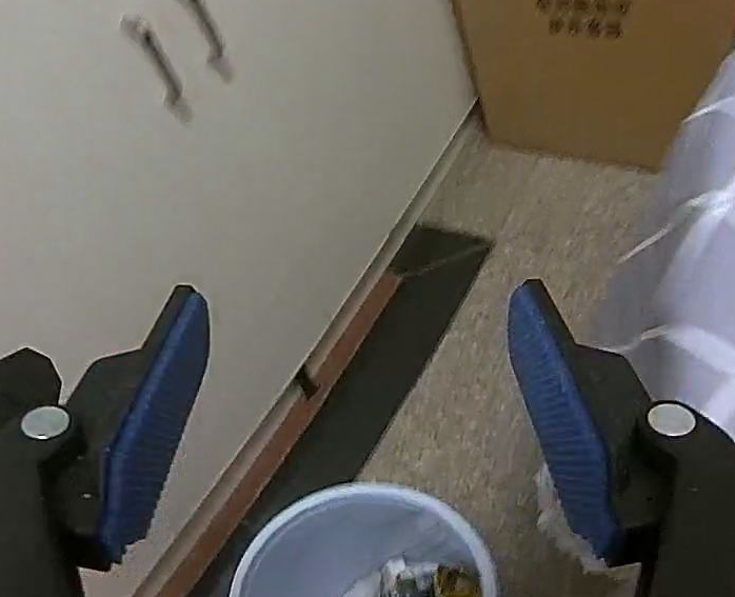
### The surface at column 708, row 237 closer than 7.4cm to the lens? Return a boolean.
False

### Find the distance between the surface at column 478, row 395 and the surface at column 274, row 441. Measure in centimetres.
30.1cm

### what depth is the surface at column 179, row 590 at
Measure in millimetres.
853mm

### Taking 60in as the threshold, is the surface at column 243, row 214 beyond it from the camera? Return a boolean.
False

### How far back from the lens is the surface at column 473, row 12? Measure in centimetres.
97.1cm

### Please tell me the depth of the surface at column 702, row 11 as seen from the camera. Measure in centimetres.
76.5cm

